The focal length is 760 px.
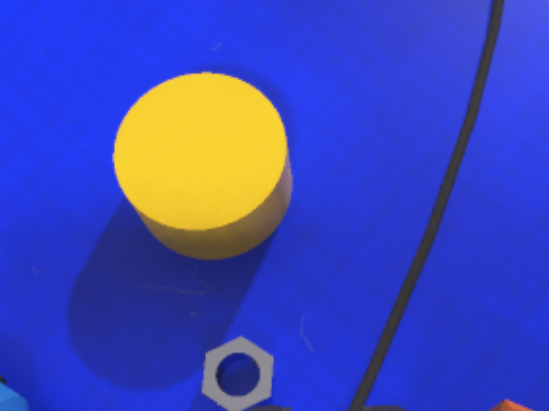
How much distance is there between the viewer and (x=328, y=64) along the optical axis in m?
0.216

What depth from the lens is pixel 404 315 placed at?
0.612 ft

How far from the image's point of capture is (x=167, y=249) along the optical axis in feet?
0.652

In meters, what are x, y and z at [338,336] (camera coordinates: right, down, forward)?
(0.016, 0.032, 0.186)

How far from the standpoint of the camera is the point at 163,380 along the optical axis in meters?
0.185

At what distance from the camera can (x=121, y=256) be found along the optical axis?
0.653 ft

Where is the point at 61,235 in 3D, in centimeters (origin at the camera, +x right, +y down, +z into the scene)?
(-5.5, 0.8, 20.3)

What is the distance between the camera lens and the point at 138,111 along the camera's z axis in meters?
0.190

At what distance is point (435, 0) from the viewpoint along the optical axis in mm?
221

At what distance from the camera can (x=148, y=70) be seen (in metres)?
0.220

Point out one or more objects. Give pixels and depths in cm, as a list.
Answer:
- cap [204, 165]: 18.3 cm
- nut [224, 361]: 18.0 cm
